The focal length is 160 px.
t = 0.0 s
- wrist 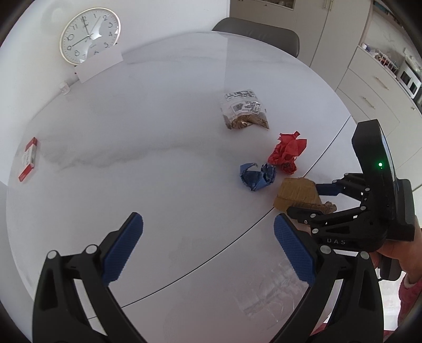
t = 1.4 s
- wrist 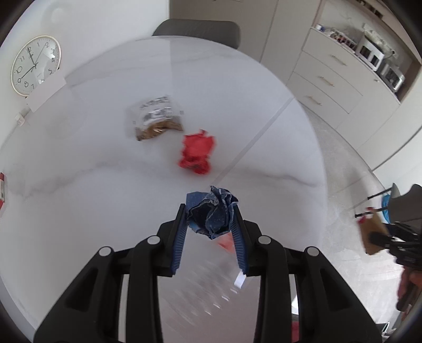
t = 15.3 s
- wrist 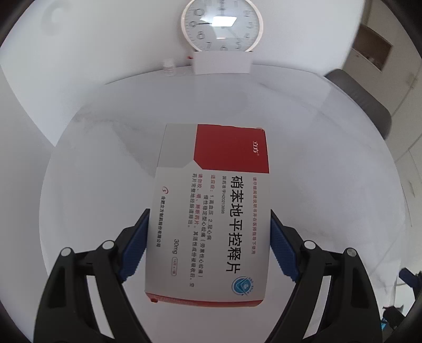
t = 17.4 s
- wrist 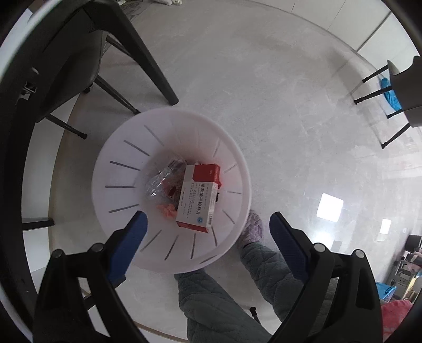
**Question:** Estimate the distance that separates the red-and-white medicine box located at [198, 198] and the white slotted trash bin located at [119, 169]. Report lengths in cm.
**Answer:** I'd say 19.5 cm.

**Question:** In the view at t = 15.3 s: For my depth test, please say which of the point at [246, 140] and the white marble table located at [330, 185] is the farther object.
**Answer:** The white marble table located at [330, 185] is the more distant one.

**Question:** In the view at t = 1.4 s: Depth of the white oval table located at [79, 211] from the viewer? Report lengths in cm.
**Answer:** About 21.6 cm.

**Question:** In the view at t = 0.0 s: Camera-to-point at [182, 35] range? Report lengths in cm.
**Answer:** It's 57.0 cm away.

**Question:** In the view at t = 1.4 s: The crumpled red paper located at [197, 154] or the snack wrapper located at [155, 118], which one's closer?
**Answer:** The crumpled red paper, I think.

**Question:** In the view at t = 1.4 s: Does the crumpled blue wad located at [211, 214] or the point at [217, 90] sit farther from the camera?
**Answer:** That's the point at [217, 90].

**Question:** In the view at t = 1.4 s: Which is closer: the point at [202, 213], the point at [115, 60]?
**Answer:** The point at [202, 213].

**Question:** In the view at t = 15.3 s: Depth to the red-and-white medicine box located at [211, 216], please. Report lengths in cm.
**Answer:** That's 9.5 cm.

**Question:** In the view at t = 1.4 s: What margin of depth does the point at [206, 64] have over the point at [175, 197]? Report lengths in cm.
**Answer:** Roughly 19.0 cm farther from the camera.

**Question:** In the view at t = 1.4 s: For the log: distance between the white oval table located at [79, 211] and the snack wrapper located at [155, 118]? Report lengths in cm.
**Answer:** It's about 22.4 cm.

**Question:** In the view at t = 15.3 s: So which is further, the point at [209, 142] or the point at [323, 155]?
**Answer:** Looks like the point at [323, 155].

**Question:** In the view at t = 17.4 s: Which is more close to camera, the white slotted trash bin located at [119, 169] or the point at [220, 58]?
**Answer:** That's the white slotted trash bin located at [119, 169].

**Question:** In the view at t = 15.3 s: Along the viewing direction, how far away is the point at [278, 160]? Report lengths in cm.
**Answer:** 30.2 cm or so.

